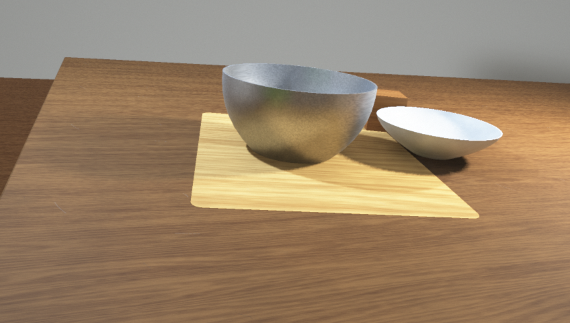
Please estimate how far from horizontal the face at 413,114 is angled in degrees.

Approx. 53 degrees.

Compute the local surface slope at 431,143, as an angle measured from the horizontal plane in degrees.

Approx. 48 degrees.

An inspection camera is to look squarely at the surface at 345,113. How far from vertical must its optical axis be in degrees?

Approx. 83 degrees.

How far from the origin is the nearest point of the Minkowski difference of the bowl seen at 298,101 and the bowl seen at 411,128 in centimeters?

Approx. 2.8 cm.

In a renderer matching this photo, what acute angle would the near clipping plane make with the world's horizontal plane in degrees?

Approx. 71 degrees.

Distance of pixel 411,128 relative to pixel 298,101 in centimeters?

Approx. 25.4 cm.

